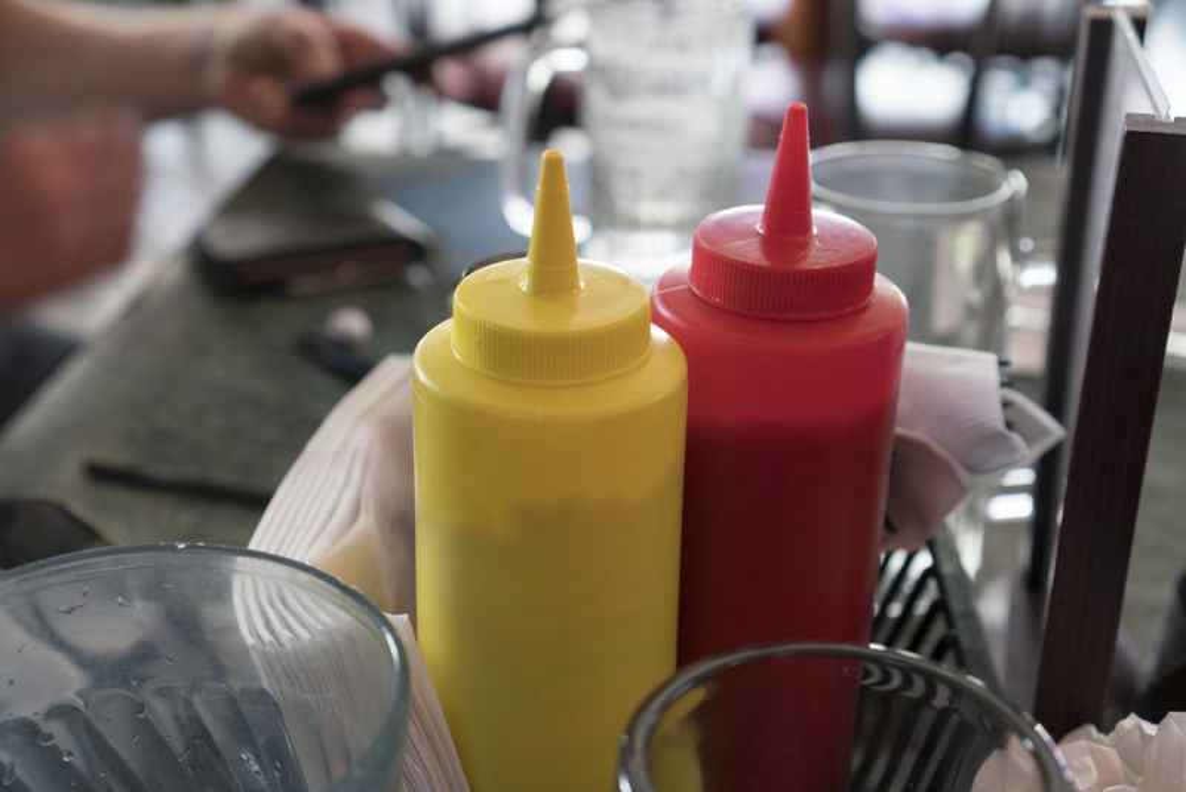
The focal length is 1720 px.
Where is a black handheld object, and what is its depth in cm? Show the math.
Pixel: (408, 63)
Endpoints: (292, 101), (541, 18)
Size in pixels = sqrt((541 - 292)^2 + (101 - 18)^2) = 262 px
Real size ≈ 15.2 cm
Depth = focal length * real size / size in pixels = 1720 * 15.2 / 262 = 99.8 cm
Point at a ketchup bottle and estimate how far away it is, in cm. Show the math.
Pixel: (782, 416)
Endpoints: (777, 638), (795, 104)
Size in pixels = sqrt((795 - 777)^2 + (638 - 104)^2) = 534 px
Real size ≈ 12.9 cm
Depth = focal length * real size / size in pixels = 1720 * 12.9 / 534 = 41.6 cm
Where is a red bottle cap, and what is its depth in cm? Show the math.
Pixel: (784, 246)
Endpoints: (755, 315), (805, 106)
Size in pixels = sqrt((805 - 755)^2 + (315 - 106)^2) = 215 px
Real size ≈ 5.2 cm
Depth = focal length * real size / size in pixels = 1720 * 5.2 / 215 = 41.6 cm
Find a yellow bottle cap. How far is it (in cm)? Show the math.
Pixel: (550, 306)
Endpoints: (544, 152), (559, 383)
Size in pixels = sqrt((559 - 544)^2 + (383 - 152)^2) = 231 px
Real size ≈ 5.2 cm
Depth = focal length * real size / size in pixels = 1720 * 5.2 / 231 = 38.7 cm
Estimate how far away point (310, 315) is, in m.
0.845
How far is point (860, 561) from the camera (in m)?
0.433
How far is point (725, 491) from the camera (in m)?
0.418
